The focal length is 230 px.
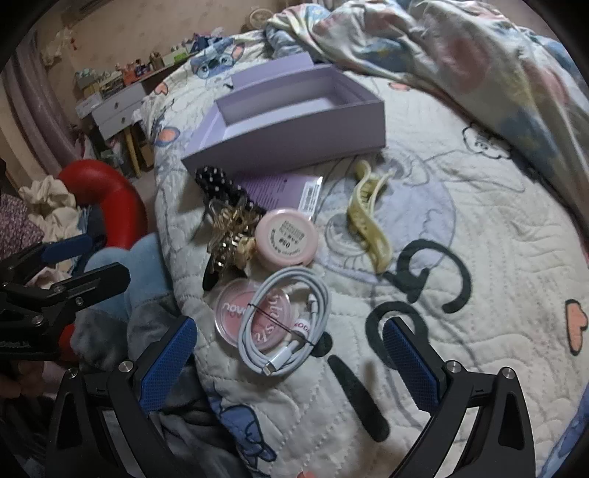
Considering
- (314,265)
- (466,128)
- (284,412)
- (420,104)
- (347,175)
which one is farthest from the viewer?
(420,104)

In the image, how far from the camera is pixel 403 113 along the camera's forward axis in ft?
0.870

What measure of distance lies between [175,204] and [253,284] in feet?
0.539

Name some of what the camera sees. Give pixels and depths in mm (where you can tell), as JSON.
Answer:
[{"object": "black dotted hair clip", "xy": [217, 184], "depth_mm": 182}, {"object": "lilac card", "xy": [284, 191], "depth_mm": 207}, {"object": "pink round compact", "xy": [286, 241], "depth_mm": 166}, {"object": "clear pink blush pot", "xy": [236, 313]}, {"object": "coiled white cable", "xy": [284, 324]}]

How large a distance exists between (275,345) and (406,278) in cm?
10.7

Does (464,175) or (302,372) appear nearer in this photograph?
(302,372)

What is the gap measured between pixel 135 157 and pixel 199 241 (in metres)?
1.648

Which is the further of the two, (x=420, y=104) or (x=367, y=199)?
(x=420, y=104)

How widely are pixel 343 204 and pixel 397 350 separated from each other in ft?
0.470

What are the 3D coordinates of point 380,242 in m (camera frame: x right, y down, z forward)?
(0.069, -0.006, 0.164)

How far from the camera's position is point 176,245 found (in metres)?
0.216

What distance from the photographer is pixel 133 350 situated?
208 millimetres

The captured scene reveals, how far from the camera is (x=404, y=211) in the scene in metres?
0.190

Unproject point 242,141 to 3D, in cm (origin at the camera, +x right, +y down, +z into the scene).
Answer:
(-4.8, -10.9, 20.3)

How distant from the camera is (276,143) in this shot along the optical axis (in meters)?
0.208

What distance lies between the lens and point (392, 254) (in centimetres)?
16.9

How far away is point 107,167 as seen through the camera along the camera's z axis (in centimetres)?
64.6

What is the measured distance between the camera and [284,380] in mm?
126
